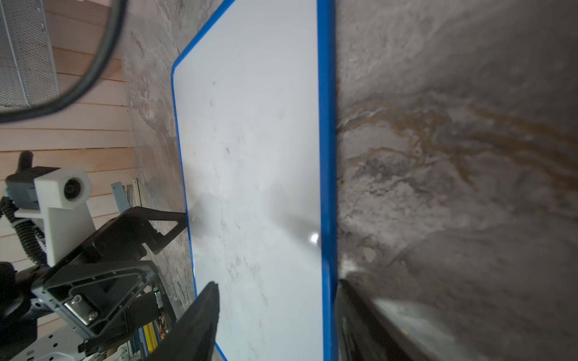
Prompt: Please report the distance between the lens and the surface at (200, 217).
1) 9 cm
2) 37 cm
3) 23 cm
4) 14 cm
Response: 3) 23 cm

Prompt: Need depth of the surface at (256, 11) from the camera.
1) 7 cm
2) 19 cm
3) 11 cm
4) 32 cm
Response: 3) 11 cm

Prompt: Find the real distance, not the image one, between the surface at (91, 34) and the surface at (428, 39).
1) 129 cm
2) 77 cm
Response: 2) 77 cm

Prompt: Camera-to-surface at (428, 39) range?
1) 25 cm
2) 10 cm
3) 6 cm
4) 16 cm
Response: 3) 6 cm

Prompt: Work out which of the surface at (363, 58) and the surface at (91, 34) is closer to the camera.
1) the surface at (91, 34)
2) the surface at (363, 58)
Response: 2) the surface at (363, 58)

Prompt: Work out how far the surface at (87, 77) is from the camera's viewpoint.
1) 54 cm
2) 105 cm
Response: 1) 54 cm

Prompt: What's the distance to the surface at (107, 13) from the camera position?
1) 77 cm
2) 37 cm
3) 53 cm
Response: 3) 53 cm

